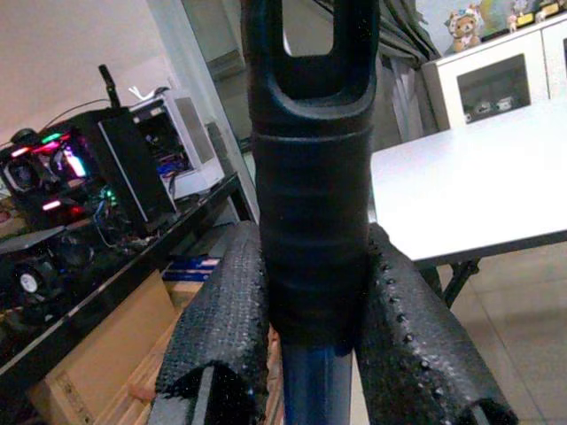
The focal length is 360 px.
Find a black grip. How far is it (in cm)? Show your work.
Position in the image: (312, 101)
Opposite edges: (256, 172), (368, 172)
Size in pixels = 368 - 256 = 112 px
Physical size: about 2.2 cm
Depth = focal length * physical size / size in pixels = 360 * 2.2 / 112 = 7.1 cm
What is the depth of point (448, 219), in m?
0.547
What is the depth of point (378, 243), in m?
0.084
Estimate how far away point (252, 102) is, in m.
0.066
